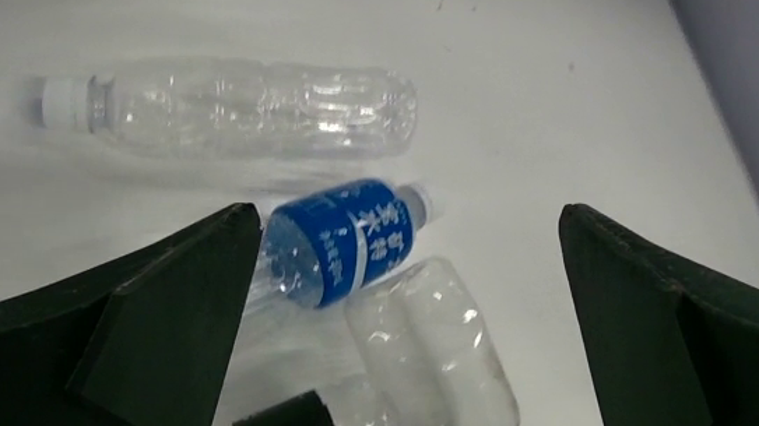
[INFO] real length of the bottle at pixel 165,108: 24.6 centimeters.
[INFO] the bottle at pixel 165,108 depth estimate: 33.8 centimeters.
